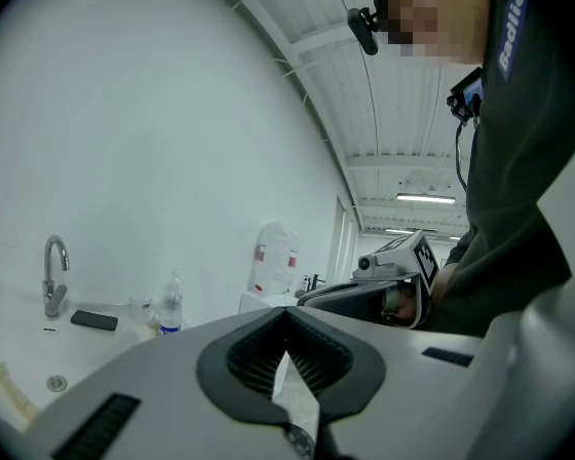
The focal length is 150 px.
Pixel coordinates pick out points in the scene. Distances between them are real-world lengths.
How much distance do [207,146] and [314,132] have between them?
149.8 cm

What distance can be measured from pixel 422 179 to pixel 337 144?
73.09 inches

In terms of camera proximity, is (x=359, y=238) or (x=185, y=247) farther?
(x=359, y=238)

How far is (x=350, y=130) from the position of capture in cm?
182.6

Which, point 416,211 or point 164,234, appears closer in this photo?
point 164,234

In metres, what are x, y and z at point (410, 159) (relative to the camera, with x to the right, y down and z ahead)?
(1.840, -1.053, 1.867)

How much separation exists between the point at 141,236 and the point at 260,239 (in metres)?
0.681

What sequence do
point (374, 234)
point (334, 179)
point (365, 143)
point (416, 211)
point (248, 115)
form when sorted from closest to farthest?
point (248, 115)
point (365, 143)
point (334, 179)
point (416, 211)
point (374, 234)

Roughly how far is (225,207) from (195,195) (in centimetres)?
17.8

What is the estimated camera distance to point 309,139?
1.605 metres

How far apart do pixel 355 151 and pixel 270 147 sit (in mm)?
1779

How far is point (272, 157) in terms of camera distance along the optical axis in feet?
3.580

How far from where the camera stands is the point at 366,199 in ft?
11.936

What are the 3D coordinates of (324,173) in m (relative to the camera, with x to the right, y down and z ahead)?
(0.530, -0.804, 2.086)

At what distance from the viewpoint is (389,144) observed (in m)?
1.836

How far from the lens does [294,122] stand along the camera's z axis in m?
1.306

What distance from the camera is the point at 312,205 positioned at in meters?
1.761

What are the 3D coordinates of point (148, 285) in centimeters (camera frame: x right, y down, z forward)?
(-55.2, 22.3, 46.7)

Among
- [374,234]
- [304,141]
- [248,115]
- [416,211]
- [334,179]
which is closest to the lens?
[248,115]

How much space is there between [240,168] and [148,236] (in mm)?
598

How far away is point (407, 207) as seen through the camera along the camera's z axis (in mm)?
3103

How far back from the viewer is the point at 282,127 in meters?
1.162

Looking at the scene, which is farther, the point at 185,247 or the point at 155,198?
the point at 185,247
